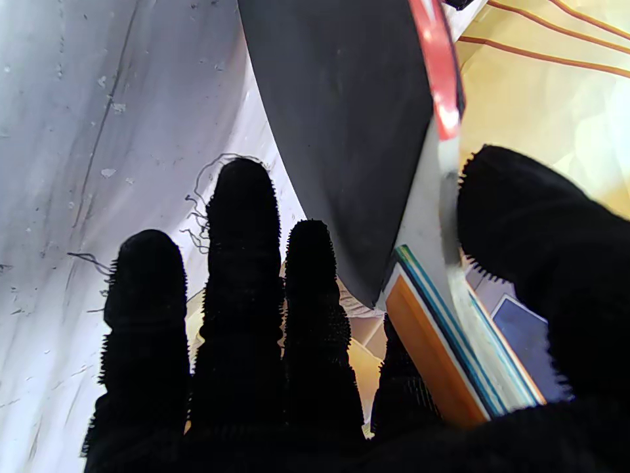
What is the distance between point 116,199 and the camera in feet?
0.59

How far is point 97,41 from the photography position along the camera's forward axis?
5.17 inches

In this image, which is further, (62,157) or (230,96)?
(230,96)

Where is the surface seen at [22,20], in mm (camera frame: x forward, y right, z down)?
(110, -91, -67)

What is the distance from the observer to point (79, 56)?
0.13 m

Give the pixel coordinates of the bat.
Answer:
(352, 131)

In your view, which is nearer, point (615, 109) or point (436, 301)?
point (436, 301)

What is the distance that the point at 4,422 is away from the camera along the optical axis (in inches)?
8.02

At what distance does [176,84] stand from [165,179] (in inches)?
2.10

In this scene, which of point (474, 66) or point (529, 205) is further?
point (474, 66)

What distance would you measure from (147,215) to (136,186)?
2.3cm

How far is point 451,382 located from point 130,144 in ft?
0.54

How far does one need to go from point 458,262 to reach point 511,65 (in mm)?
664

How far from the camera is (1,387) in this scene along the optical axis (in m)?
0.19

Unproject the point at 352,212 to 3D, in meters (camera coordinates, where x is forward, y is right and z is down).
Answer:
(0.104, 0.011, -0.007)

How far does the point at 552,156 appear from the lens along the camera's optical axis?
1.768 ft

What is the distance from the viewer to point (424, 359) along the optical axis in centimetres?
8.6

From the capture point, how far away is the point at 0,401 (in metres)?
0.19
